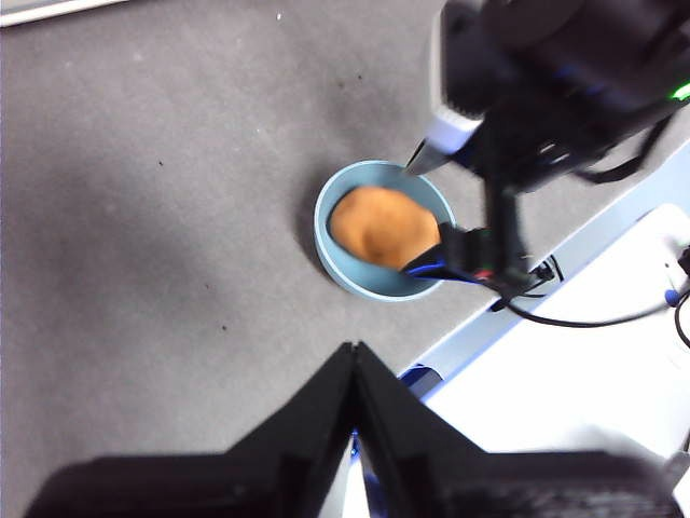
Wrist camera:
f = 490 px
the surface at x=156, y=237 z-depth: 0.385 m.
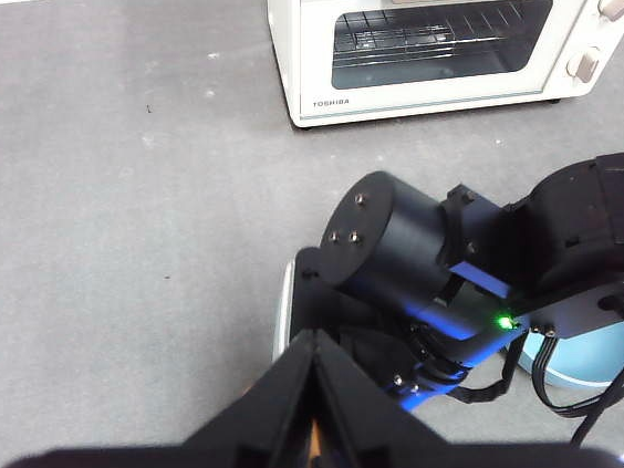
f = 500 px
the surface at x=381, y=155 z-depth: 0.580 m.
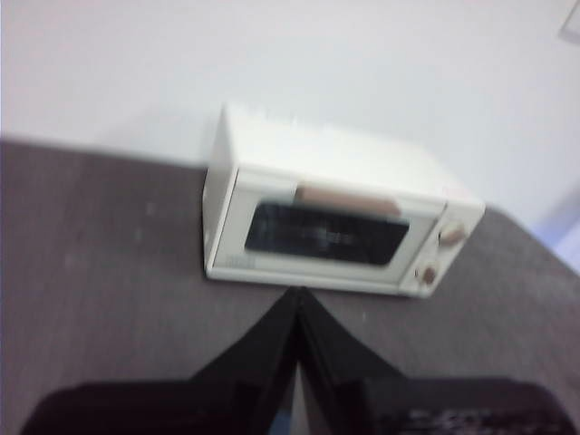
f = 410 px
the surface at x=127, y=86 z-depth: 0.720 m.
